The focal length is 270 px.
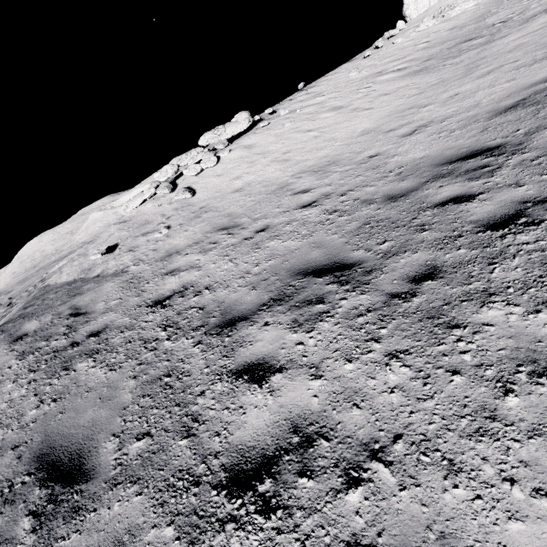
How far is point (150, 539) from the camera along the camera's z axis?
219cm

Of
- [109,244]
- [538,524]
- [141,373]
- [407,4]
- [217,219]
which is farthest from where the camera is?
[407,4]

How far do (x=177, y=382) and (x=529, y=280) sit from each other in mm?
4128

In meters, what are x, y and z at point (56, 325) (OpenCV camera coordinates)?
(-4.90, 1.17, 6.19)

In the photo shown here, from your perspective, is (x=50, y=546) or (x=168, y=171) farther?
(x=168, y=171)

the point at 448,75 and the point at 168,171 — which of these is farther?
the point at 168,171

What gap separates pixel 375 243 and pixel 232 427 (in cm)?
331

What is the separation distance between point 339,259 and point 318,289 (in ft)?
2.48

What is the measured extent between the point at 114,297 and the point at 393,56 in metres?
19.8

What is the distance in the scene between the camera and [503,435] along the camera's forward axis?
1841mm

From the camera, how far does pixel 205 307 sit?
16.2ft

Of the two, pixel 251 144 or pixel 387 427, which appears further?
pixel 251 144

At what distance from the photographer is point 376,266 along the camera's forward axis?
3.86 metres

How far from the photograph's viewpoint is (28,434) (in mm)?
3736

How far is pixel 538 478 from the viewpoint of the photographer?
1624 millimetres

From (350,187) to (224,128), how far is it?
11144 mm

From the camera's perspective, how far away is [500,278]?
9.25 ft

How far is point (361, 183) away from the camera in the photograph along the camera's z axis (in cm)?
680

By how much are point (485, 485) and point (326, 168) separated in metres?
8.36

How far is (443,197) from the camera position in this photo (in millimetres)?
4668

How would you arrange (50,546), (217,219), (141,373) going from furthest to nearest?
(217,219) > (141,373) > (50,546)

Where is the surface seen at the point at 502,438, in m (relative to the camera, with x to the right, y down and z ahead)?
(1.54, 1.10, 1.83)

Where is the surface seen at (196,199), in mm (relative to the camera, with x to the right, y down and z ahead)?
(-3104, -2967, 10977)
